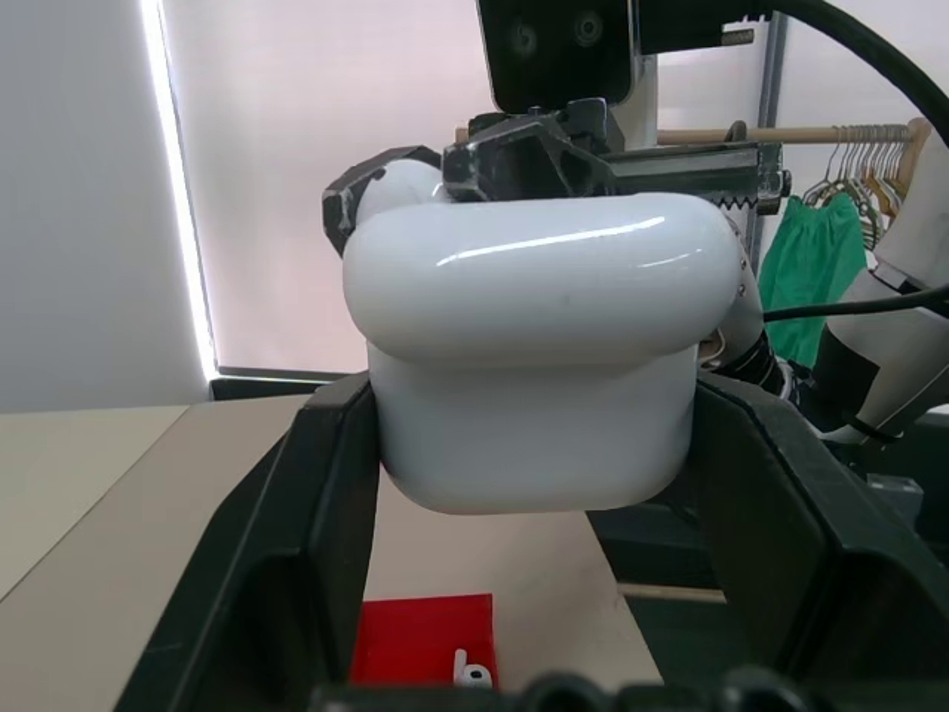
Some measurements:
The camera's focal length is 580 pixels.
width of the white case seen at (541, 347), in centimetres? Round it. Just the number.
5
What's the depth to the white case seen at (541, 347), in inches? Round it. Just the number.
3
